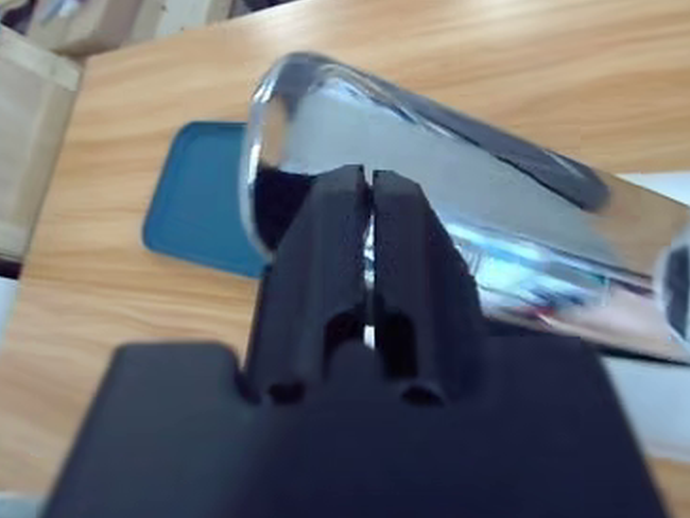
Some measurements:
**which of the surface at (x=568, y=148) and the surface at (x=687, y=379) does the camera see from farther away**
The surface at (x=568, y=148).

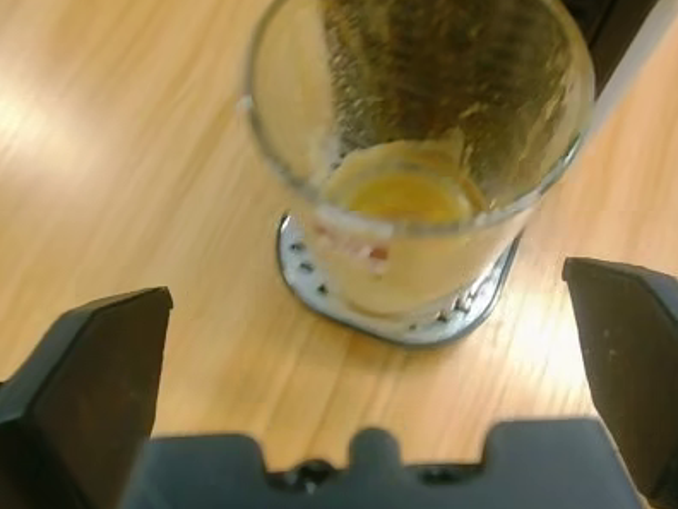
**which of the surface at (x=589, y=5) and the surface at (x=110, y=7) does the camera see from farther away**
The surface at (x=110, y=7).

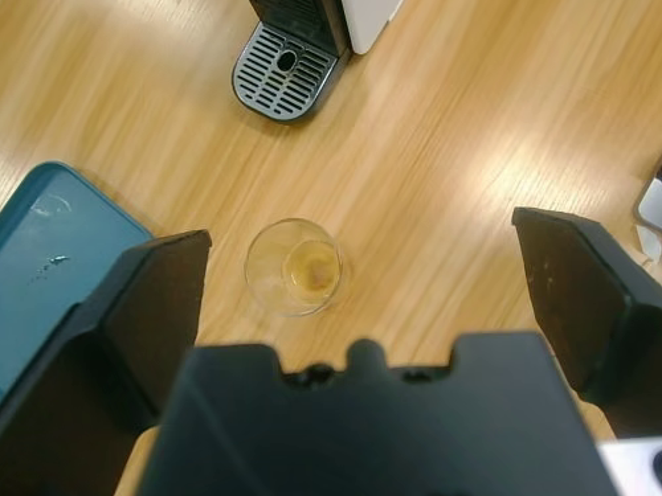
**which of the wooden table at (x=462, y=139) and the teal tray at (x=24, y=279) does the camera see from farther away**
The teal tray.

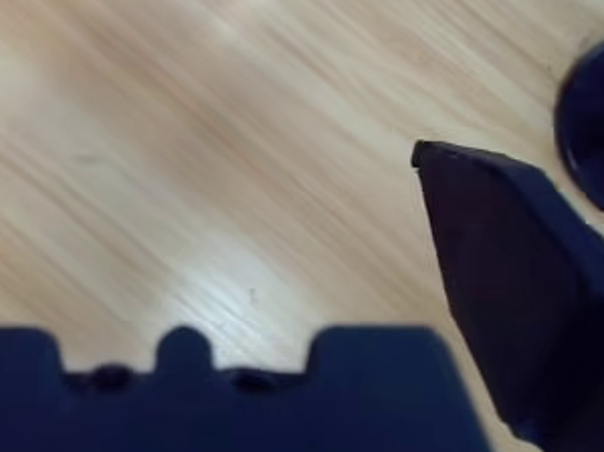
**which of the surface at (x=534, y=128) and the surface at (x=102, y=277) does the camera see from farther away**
The surface at (x=534, y=128).

